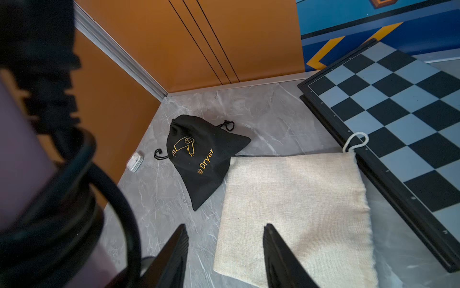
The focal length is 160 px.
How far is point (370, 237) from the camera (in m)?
0.21
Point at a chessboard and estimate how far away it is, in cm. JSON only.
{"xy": [379, 93], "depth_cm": 26.5}
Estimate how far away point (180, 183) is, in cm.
44.4
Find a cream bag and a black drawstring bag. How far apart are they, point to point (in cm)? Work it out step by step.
Cream bag: pixel (304, 193), depth ≈ 28.8 cm
Black drawstring bag: pixel (202, 147), depth ≈ 36.6 cm
Offset across the image ≈ 20.8 cm
Depth offset = 36.6 − 28.8 = 7.8 cm
Total distance = √(offset across the image² + depth offset²) = √(20.8² + 7.8²) = 22.2 cm
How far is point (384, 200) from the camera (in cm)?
23.4
